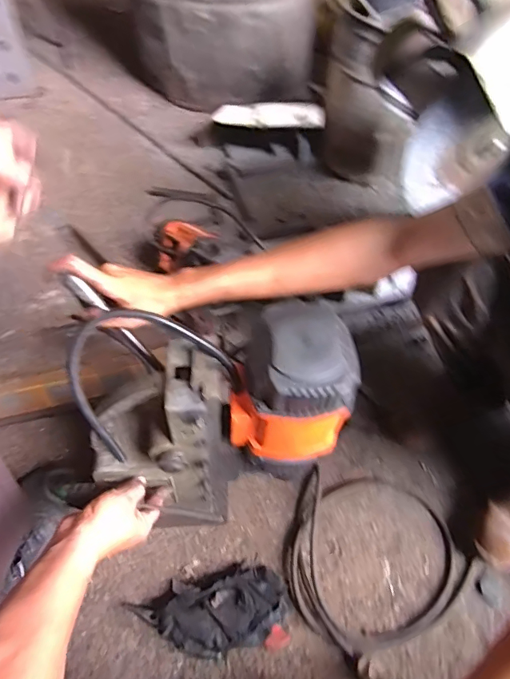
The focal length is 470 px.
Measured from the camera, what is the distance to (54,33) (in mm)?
1729

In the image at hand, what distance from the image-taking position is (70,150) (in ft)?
4.477

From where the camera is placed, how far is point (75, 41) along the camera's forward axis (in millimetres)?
1708

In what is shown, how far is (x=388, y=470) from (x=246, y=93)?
124.2 centimetres

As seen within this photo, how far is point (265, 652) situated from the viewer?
683mm

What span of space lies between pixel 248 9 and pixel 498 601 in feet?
4.761

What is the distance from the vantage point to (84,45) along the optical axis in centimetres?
168.6

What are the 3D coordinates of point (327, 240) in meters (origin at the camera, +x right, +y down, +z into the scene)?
(0.090, -0.121, 0.593)

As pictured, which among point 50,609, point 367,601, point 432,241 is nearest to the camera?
point 50,609

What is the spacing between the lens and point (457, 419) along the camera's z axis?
864 mm

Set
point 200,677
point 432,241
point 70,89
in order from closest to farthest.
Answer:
1. point 432,241
2. point 200,677
3. point 70,89

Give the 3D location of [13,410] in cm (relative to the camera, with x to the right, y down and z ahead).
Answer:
(-44.6, 13.4, 87.7)

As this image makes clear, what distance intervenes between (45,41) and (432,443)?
181.2 centimetres

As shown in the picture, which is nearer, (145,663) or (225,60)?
(145,663)

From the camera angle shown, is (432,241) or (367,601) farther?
(367,601)

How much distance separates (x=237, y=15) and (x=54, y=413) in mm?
1100

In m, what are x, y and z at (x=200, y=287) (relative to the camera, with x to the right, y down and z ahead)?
(-0.068, -0.063, 0.602)

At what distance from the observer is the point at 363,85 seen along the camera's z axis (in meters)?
1.159

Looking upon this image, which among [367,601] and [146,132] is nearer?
[367,601]

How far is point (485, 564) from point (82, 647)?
650 mm

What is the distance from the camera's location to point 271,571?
0.742 metres

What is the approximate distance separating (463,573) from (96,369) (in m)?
0.759

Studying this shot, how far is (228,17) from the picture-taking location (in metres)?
1.264
